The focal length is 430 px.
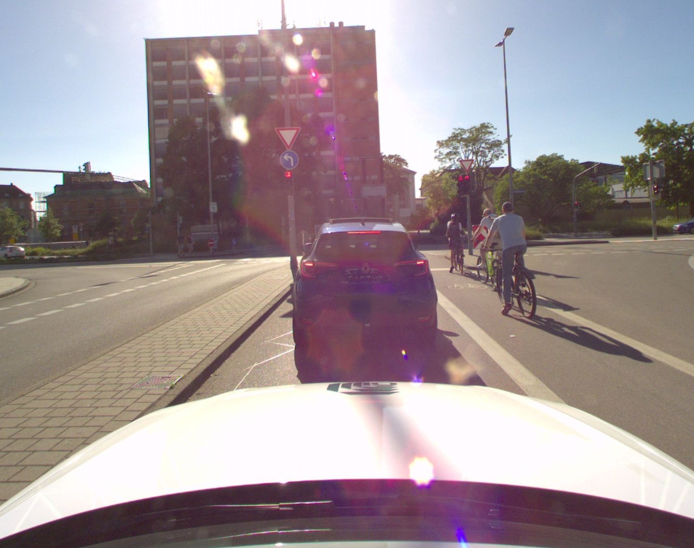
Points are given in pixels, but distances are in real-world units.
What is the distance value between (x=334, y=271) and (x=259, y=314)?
2367 millimetres

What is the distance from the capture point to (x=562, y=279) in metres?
10.6

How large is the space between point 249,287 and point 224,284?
1880mm

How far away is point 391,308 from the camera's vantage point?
5008 millimetres

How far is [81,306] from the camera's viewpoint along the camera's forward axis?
938cm

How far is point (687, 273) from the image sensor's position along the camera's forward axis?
36.0 ft

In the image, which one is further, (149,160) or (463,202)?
(149,160)

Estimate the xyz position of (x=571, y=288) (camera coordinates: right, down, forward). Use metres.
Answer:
(4.83, 0.28, 9.24)

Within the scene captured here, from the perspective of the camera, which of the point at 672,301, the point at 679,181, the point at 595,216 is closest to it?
the point at 672,301

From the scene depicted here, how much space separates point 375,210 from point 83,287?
2188 inches

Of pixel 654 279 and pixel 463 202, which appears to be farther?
pixel 463 202

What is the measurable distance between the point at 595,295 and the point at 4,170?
26945mm

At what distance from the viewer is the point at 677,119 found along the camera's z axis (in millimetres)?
41914

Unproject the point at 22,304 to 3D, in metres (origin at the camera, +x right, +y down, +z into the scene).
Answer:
(-7.65, 0.65, 10.42)

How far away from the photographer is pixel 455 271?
12.9 metres

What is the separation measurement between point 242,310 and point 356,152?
243ft

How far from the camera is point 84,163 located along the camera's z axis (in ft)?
88.0

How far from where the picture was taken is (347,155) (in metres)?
77.7

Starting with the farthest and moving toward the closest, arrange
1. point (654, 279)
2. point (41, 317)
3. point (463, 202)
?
1. point (463, 202)
2. point (654, 279)
3. point (41, 317)

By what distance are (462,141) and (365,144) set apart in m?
17.9

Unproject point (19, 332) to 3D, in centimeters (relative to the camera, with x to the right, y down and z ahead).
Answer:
(-528, 89, 720)

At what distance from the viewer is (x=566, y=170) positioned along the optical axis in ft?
130
